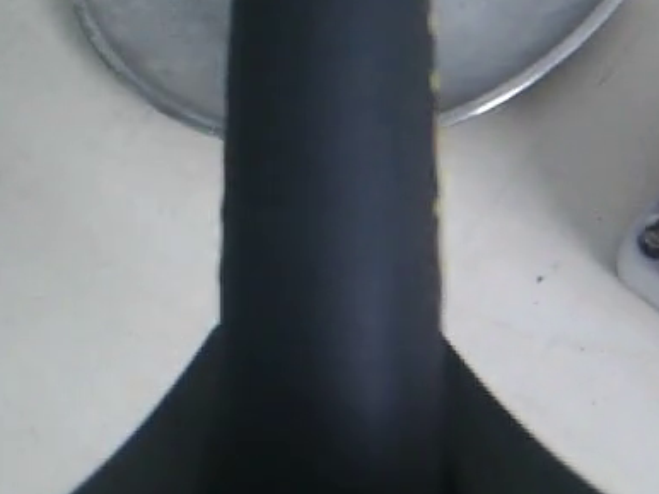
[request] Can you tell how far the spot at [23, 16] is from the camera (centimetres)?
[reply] 29.6
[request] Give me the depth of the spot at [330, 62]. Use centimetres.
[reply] 7.5
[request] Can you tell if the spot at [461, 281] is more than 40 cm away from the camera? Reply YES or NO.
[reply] NO
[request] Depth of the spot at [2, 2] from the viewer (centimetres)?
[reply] 30.0
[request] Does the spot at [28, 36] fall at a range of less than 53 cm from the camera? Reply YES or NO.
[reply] YES
